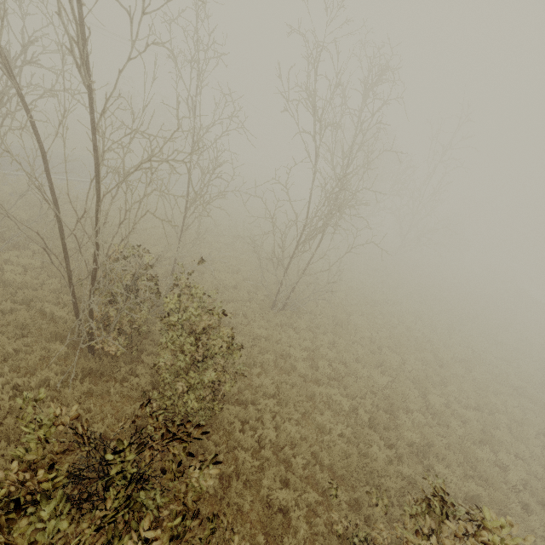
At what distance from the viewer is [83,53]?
16.6ft

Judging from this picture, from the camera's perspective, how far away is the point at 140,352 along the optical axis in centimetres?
864

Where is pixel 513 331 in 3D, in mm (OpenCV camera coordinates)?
(19394, 4771, 21969)

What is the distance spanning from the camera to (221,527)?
3025mm

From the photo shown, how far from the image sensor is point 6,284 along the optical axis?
910 cm

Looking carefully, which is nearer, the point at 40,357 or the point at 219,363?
the point at 219,363

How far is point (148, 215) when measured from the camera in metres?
17.6

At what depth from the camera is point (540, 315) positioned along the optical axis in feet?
102

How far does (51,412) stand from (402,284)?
82.8 ft

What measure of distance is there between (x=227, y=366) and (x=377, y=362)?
6.87 meters

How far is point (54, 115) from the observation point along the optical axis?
34.3 meters

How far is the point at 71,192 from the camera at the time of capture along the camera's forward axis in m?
17.3

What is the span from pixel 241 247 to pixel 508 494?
53.4ft

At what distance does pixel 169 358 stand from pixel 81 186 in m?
19.0

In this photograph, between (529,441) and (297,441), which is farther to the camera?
(529,441)

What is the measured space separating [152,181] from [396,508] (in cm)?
1022

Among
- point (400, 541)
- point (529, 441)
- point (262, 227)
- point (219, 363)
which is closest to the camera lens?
point (219, 363)

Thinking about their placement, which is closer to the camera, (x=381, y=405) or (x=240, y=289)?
(x=381, y=405)

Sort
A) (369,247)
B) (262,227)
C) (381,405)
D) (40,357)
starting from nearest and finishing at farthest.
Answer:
(40,357)
(381,405)
(262,227)
(369,247)

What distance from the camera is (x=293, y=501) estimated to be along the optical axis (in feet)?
20.1

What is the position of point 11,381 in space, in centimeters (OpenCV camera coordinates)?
(-624, 260, 652)

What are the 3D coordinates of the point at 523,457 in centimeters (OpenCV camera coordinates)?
(951, 703, 1034)

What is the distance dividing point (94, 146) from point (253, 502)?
8.49 metres
